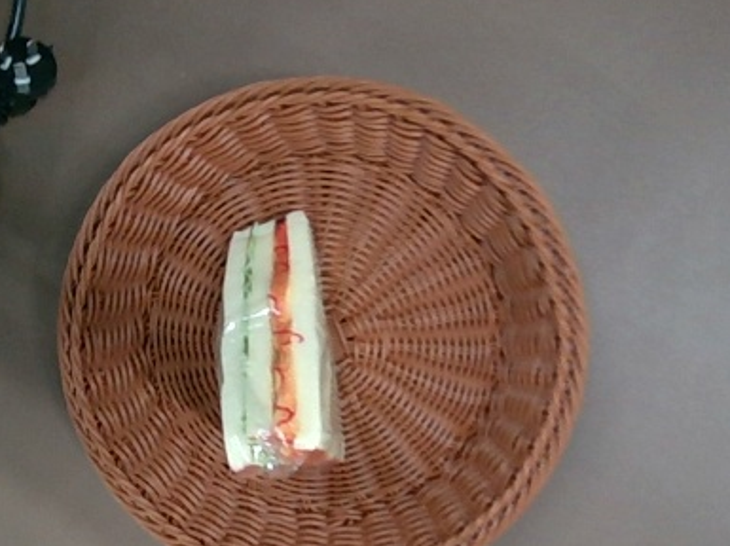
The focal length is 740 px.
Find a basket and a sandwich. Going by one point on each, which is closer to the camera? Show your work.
Basket: at (463, 317), depth ≈ 43.6 cm
Sandwich: at (279, 345), depth ≈ 37.1 cm
Depths: 37.1 < 43.6
Closer: sandwich
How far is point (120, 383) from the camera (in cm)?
44.5
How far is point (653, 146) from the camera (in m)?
0.425
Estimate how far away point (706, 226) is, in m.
0.429
